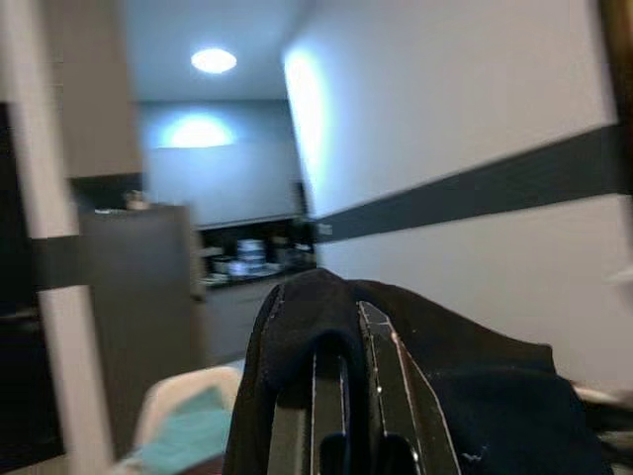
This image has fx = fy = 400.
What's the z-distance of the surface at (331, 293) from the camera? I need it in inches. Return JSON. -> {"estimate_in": 4.1}
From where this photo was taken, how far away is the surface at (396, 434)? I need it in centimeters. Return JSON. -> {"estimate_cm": 6.6}
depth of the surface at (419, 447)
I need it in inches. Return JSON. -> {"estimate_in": 2.5}
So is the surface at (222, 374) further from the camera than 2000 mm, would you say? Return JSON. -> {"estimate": false}
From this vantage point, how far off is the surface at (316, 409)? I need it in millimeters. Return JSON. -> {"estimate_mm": 70}
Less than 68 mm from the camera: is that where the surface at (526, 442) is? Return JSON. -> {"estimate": false}
